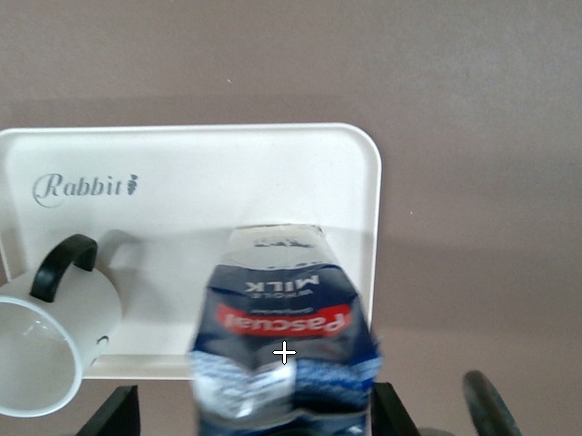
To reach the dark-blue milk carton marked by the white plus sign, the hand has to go right.
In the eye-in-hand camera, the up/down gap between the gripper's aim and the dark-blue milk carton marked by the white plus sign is 25 mm up.
